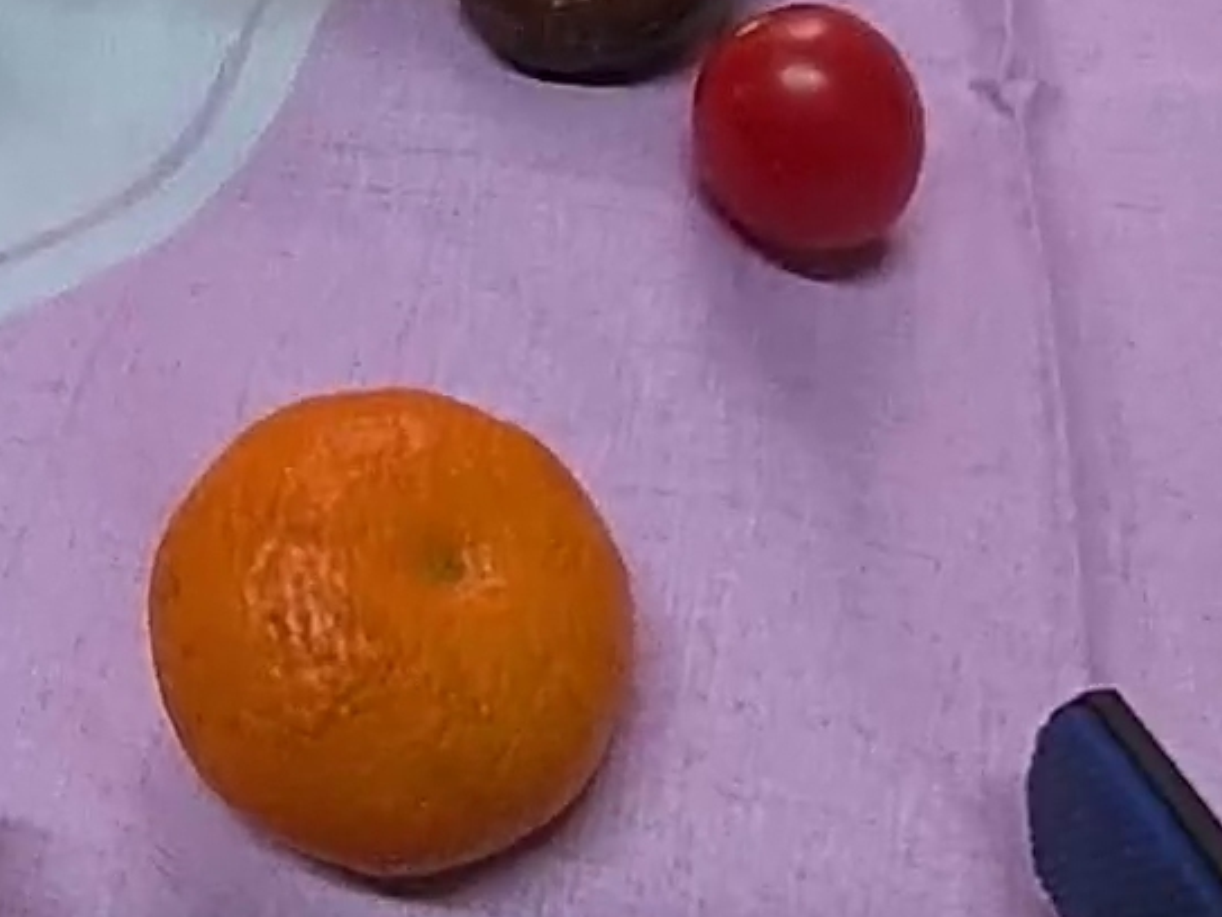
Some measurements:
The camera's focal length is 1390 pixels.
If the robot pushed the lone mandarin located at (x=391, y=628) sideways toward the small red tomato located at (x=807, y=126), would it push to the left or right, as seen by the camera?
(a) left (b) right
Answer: b
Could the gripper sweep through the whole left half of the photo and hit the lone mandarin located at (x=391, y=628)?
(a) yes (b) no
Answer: a
